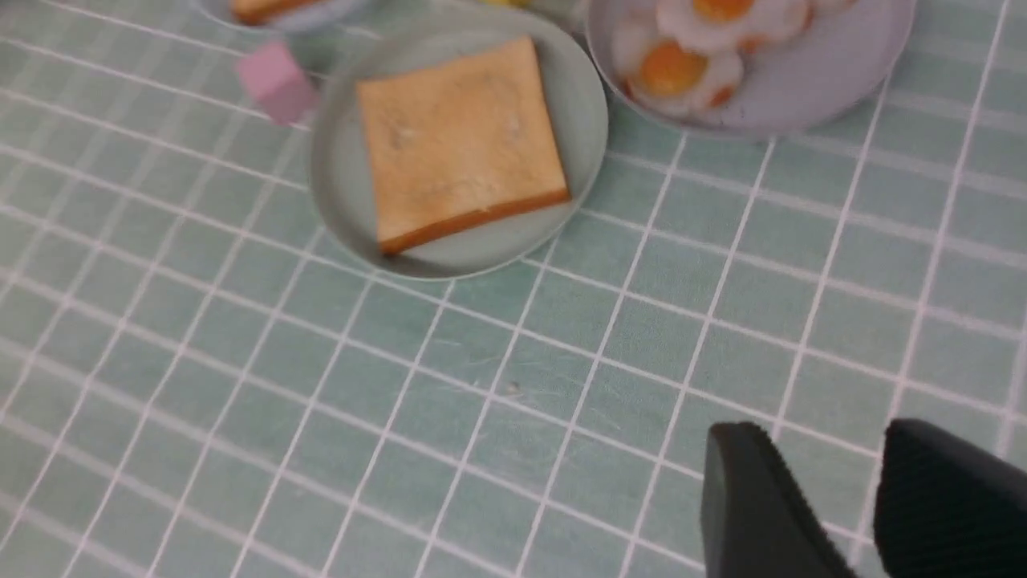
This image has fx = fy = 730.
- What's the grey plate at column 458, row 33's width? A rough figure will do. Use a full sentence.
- Side to side, the width of the grey plate at column 458, row 33 is about 19 centimetres.
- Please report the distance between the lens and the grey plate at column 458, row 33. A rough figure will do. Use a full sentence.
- The estimated depth of the grey plate at column 458, row 33 from the camera is 51 centimetres.
